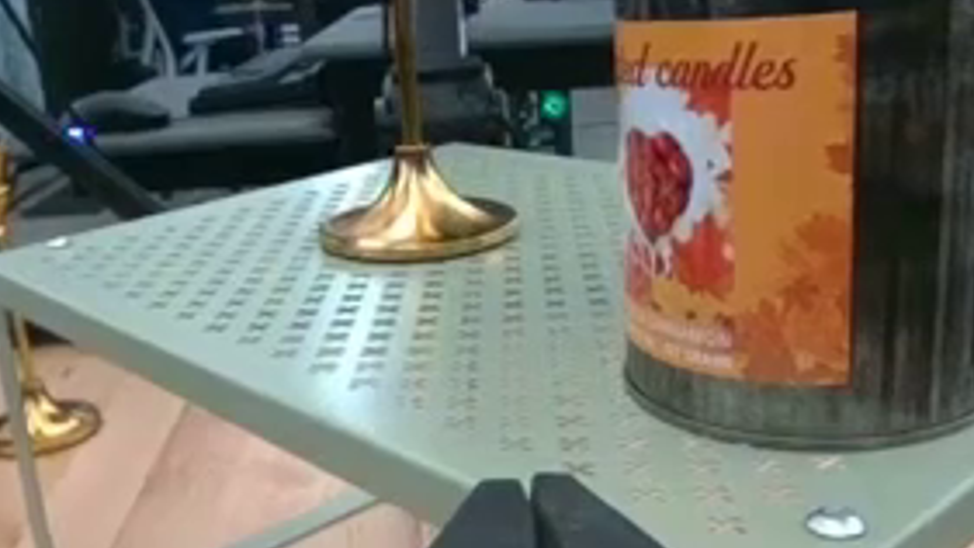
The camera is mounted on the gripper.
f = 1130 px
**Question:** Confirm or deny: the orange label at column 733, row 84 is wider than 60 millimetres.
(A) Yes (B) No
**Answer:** B

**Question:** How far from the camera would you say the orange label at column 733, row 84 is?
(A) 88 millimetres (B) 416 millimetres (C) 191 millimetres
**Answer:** C

